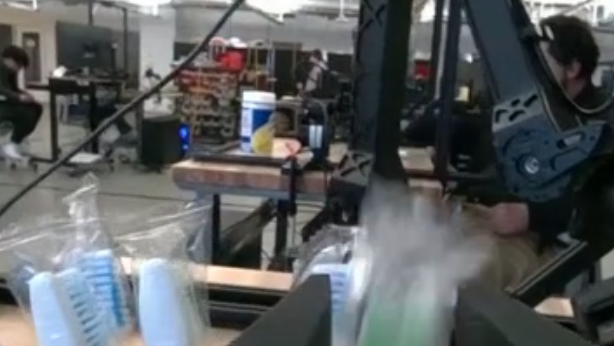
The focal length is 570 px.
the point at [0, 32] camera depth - 521 cm
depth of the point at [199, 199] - 170 cm
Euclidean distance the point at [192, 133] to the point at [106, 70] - 102 cm
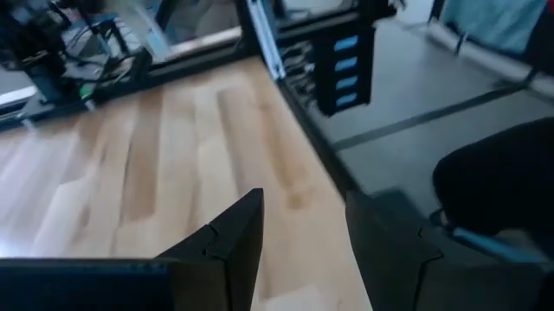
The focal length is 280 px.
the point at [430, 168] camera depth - 129 cm
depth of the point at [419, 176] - 126 cm
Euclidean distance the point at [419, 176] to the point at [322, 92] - 89 cm
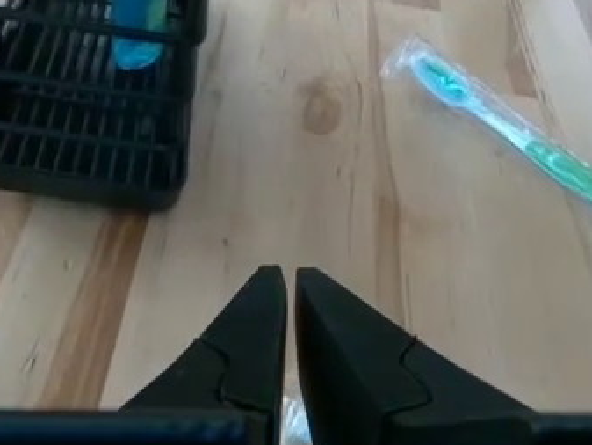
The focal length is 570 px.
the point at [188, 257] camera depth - 21 cm
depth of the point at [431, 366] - 7 cm
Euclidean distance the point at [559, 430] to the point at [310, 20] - 30 cm
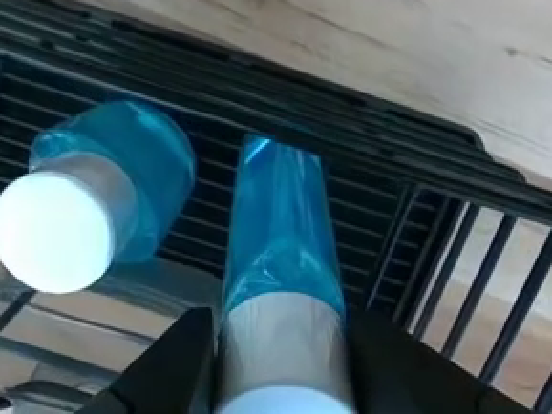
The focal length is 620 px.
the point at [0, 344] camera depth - 12 cm
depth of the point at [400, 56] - 19 cm
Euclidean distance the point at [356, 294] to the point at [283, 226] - 9 cm
